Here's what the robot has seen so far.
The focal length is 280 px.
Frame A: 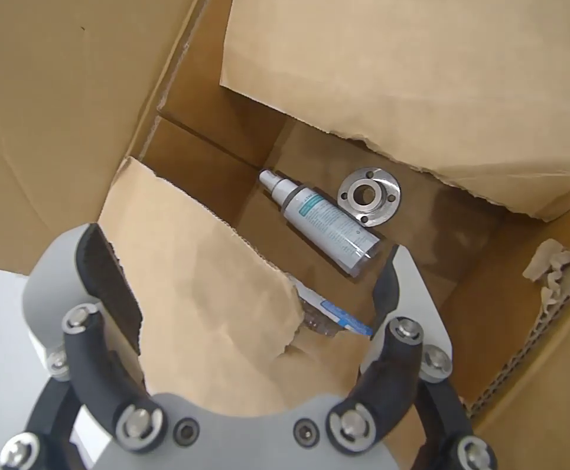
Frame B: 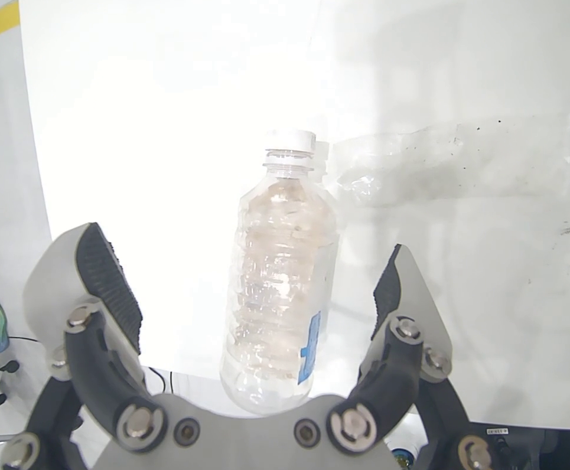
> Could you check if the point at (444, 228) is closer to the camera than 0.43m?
Yes
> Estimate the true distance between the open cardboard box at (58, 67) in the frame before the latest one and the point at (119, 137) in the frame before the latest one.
Around 0.056m
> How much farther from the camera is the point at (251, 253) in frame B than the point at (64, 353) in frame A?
0.145m
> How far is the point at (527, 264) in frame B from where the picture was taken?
Around 0.192m
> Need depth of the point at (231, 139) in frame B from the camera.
Around 0.209m
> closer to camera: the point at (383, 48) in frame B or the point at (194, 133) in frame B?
The point at (383, 48) in frame B
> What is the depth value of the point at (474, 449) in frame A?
Around 0.070m
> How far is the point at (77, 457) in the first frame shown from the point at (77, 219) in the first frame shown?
Around 0.185m
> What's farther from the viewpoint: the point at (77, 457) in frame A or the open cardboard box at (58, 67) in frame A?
The open cardboard box at (58, 67) in frame A
